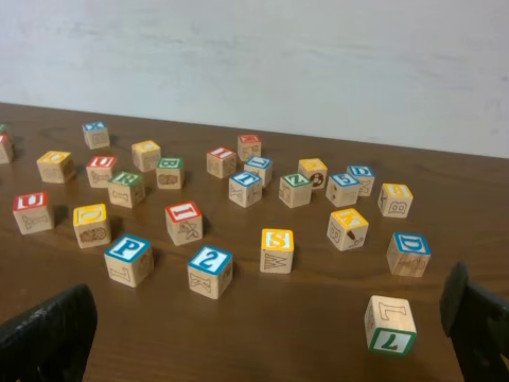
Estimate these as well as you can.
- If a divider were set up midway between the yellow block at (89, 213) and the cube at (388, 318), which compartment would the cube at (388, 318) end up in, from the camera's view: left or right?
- right
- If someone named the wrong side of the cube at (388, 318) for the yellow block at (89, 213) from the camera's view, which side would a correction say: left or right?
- left
